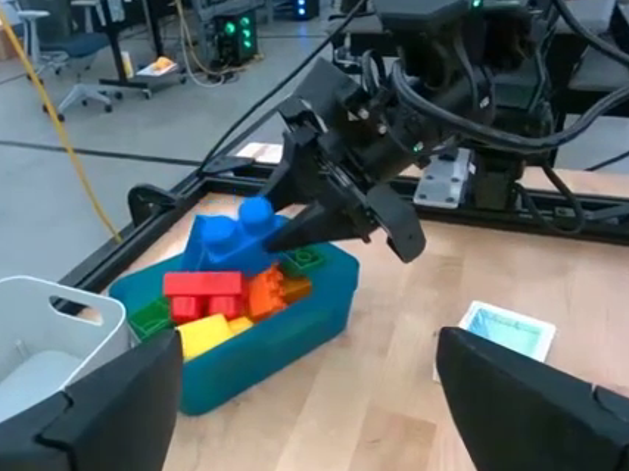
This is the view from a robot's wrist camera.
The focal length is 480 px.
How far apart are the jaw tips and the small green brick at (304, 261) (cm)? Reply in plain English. Distance from the fingertips to the small green brick at (304, 261): 31.6 centimeters.
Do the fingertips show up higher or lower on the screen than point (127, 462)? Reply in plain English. In the shot, the fingertips appear higher than point (127, 462).
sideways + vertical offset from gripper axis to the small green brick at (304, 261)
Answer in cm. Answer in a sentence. The gripper should go 2.5 centimeters to the right and 9.0 centimeters down.
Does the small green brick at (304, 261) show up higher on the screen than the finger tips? Yes.
